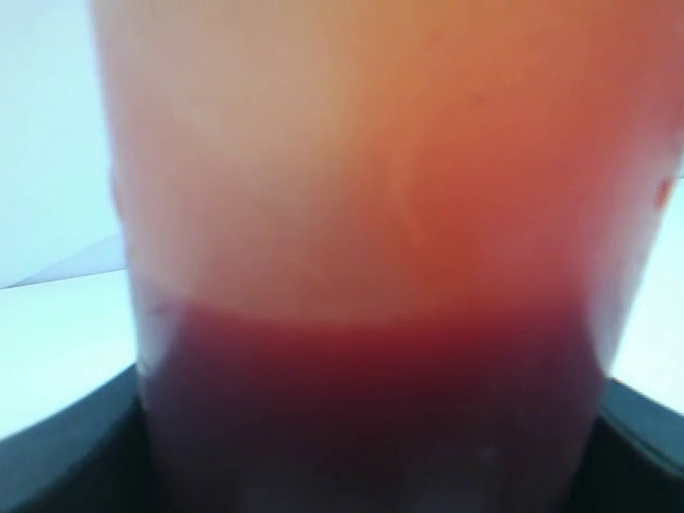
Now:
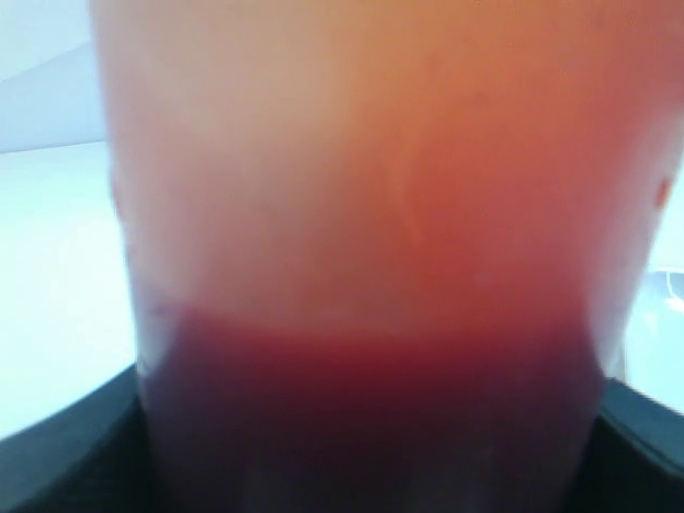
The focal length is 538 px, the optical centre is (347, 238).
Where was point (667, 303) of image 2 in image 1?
out of view
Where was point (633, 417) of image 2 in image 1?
on the gripper
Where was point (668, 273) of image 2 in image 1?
out of view
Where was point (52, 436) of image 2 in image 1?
on the gripper
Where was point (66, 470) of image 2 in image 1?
on the gripper
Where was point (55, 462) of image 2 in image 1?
on the gripper
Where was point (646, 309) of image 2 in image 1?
out of view
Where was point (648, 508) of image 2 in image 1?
on the gripper
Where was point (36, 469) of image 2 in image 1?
on the gripper
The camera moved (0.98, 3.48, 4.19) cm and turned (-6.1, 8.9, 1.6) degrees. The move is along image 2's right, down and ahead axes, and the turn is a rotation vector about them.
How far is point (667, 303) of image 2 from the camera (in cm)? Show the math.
In image 1: out of view, so can't triangulate
Depth ≈ 24.8 cm
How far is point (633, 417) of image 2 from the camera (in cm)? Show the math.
In image 1: it moves with the camera, so can't triangulate
Depth ≈ 7.6 cm
